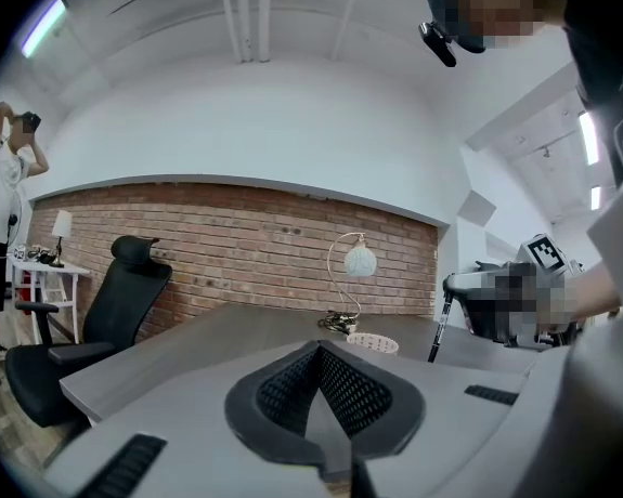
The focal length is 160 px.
- Report the point-to-point distance between the holder at pixel (373,344) and the surface at (263,223). Use metres. Number only.
= 0.845
- How much farther from the camera is the surface at (263,223) than the holder at pixel (373,344) (metres)? Number only.
= 0.675
- How much more distant than the surface at (443,319) is the surface at (420,120) (metres)? Number only.
= 0.946
